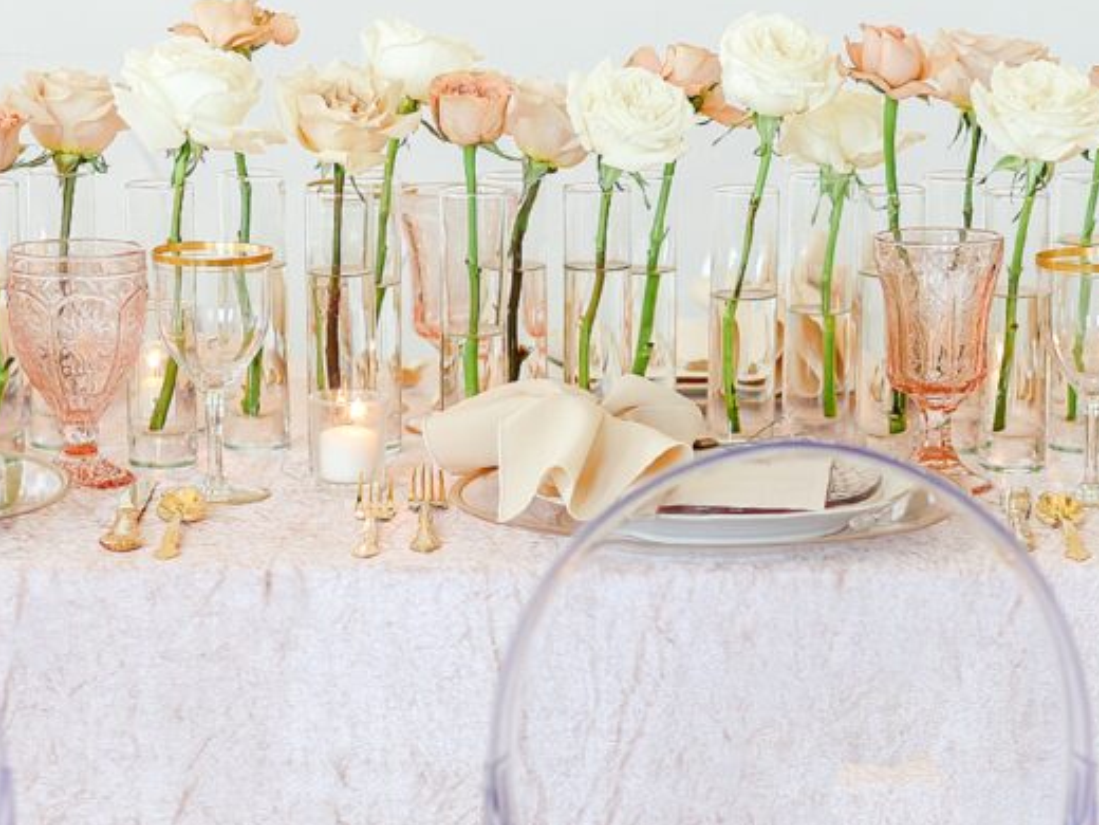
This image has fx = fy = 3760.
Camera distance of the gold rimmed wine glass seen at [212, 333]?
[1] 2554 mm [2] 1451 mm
1
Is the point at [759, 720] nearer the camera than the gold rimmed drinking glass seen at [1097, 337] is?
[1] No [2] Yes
2
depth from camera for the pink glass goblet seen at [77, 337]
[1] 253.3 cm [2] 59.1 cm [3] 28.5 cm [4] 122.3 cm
1
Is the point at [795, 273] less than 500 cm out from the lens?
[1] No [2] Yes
2
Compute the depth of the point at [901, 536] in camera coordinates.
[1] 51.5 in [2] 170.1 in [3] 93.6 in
3
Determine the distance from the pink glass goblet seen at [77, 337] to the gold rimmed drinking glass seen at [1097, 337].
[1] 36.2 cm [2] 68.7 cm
2
